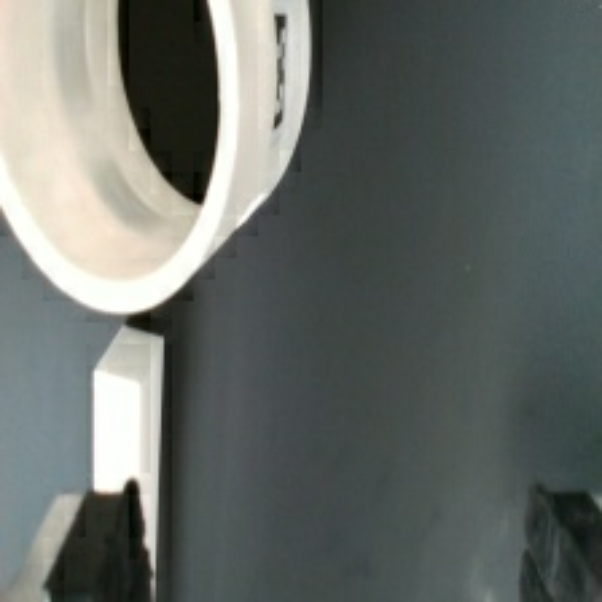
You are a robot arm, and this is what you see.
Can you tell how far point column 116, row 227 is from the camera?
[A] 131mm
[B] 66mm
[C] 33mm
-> [A]
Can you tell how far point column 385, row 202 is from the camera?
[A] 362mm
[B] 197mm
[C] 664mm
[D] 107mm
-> [B]
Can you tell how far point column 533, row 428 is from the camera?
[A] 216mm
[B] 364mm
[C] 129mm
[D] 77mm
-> [A]
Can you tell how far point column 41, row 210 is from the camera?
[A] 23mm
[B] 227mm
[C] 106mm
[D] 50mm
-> [C]
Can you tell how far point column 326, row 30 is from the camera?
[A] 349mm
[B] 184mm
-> [B]
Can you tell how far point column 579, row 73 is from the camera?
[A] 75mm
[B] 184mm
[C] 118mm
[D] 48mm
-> [B]
